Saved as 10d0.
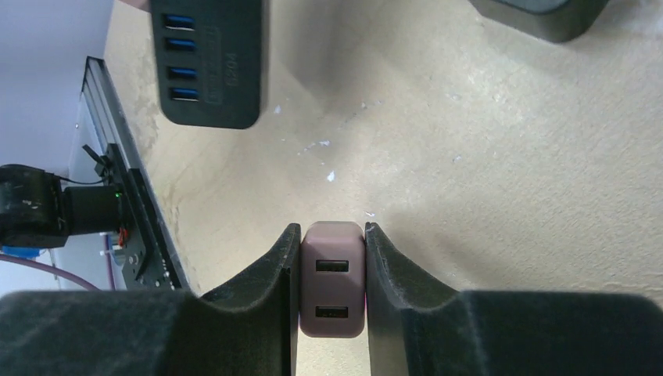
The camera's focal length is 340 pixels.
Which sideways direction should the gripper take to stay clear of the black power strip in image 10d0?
right
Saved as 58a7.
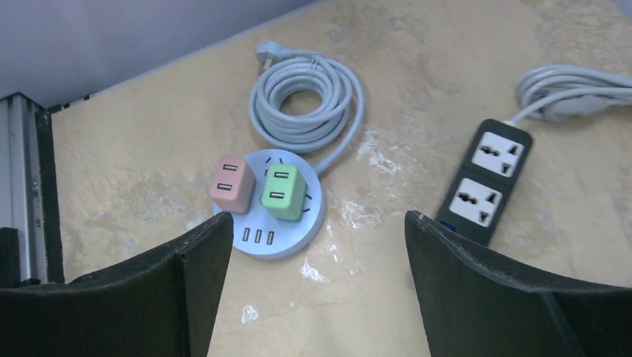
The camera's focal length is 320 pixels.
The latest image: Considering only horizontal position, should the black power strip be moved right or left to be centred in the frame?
left
